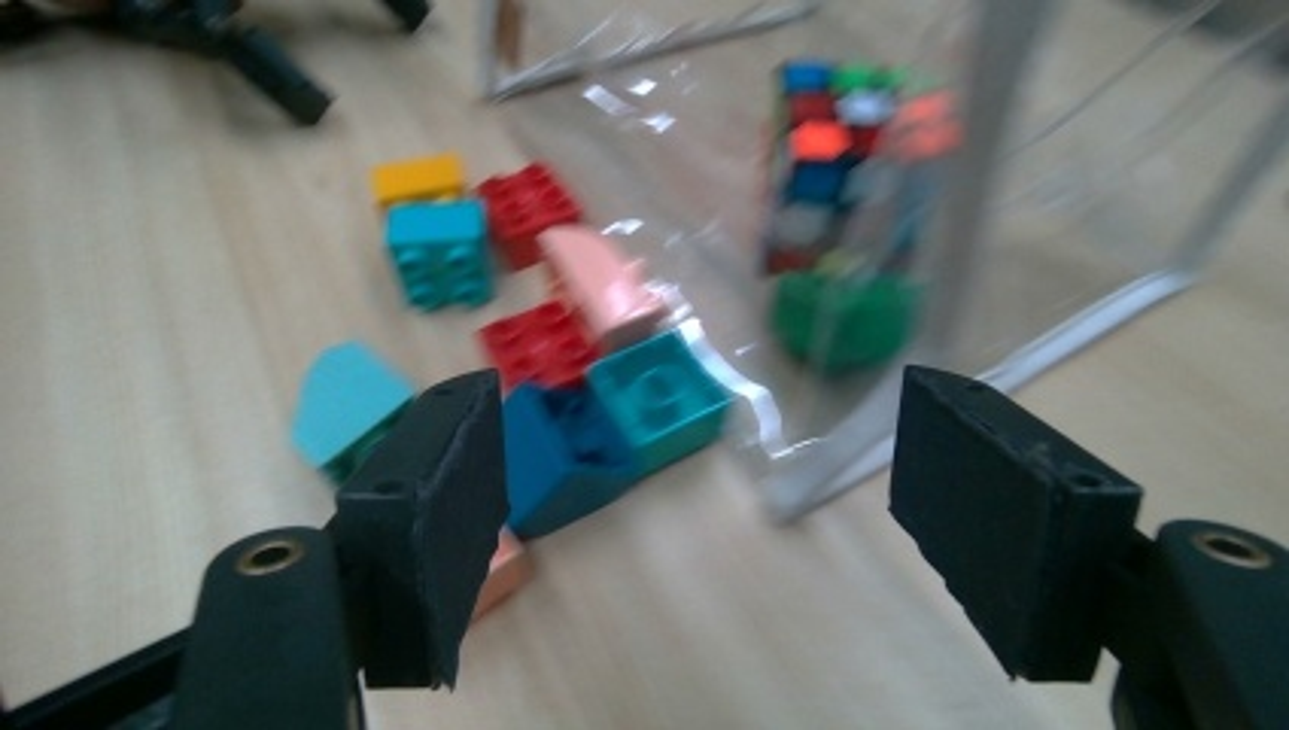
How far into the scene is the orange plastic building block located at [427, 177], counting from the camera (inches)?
9 inches.

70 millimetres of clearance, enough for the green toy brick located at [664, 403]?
Yep.

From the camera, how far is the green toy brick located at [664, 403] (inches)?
8 inches.

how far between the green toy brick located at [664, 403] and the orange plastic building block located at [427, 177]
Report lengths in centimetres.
12 centimetres.

